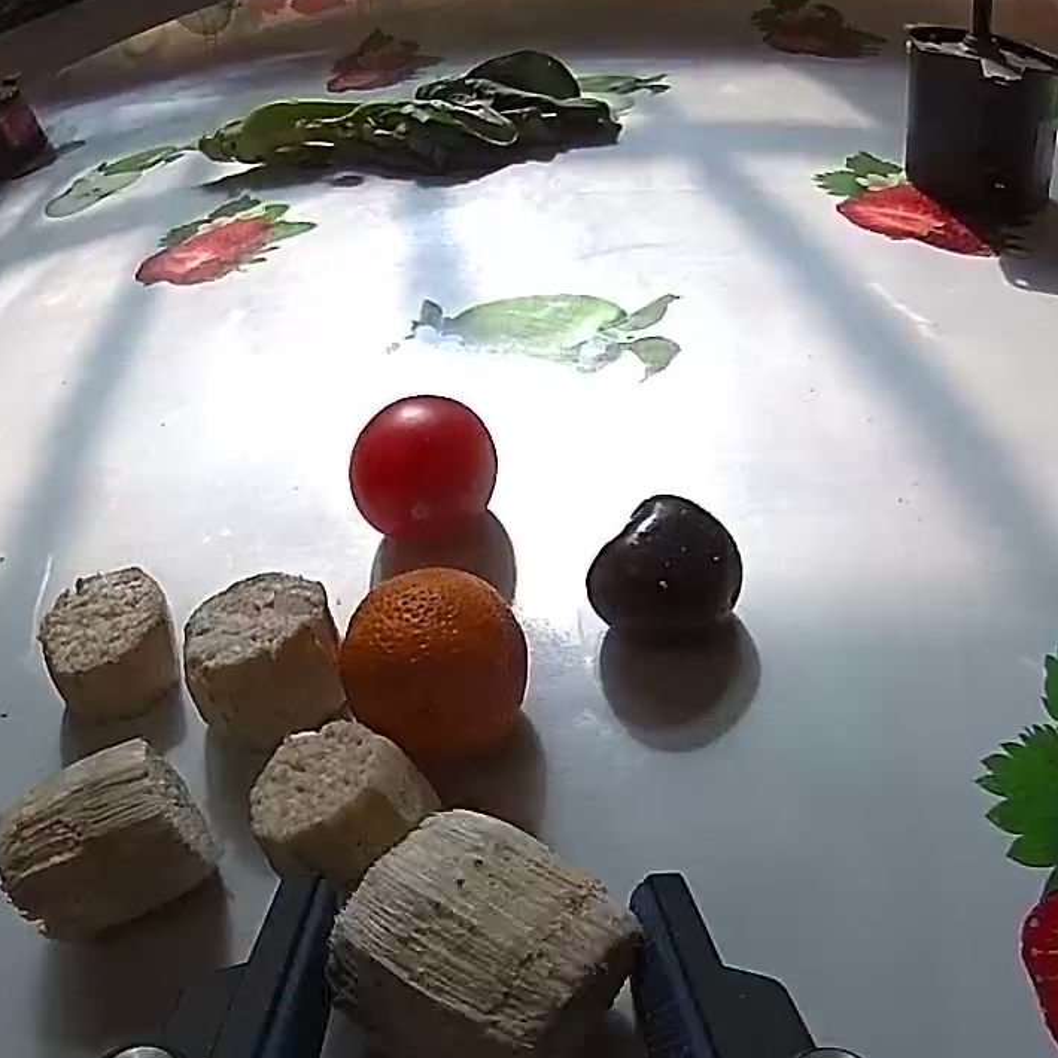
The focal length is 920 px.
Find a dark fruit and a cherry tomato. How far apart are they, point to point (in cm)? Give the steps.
Dark fruit: pixel (675, 572), depth: about 14.2 cm
Cherry tomato: pixel (426, 458), depth: about 16.4 cm
Difference in the image plane: about 4.6 cm
Depth difference = 16.4 - 14.2 = 2.2 cm
Distance = sqrt(difference in the image plane^2 + depth difference^2) = sqrt(4.6^2 + 2.2^2) = 5.1 cm
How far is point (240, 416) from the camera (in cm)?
22.3
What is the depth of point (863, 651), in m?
0.144
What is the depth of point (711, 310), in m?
0.221
